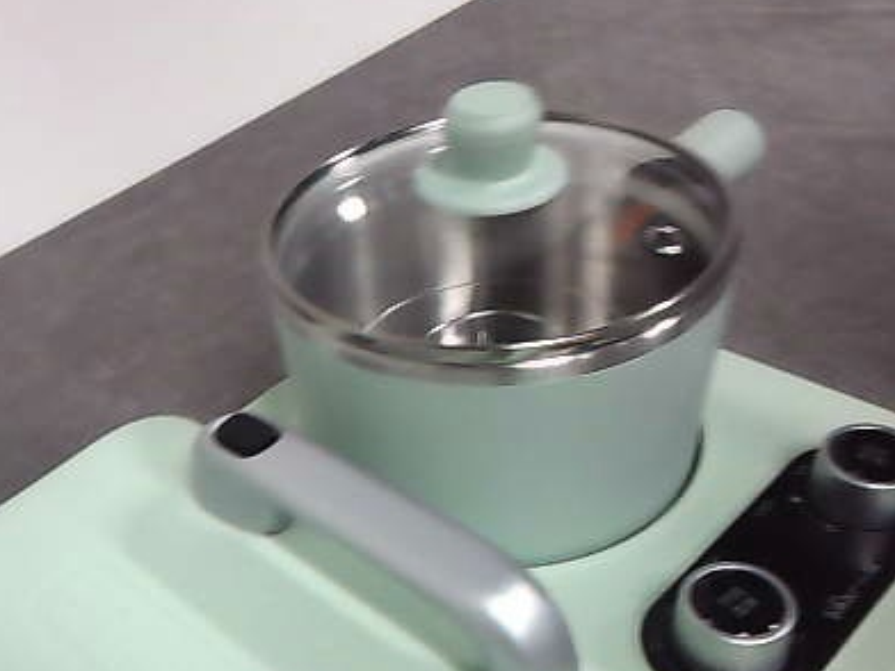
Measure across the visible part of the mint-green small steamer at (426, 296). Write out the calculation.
Real size ≈ 15.2 cm
Opposite edges: (268, 265), (715, 355)
Size in the image = sqrt((715 - 268)^2 + (355 - 265)^2) = 456 px
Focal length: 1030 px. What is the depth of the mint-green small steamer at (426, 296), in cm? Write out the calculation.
Depth = focal length * real size / size in the image = 1030 * 15.2 / 456 = 34.3 cm
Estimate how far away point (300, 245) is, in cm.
38.4
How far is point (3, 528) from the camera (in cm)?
37.1
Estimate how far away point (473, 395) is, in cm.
31.2
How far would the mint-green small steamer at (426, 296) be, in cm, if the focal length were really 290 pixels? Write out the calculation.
Depth = focal length * real size / size in the image = 290 * 15.2 / 456 = 9.7 cm
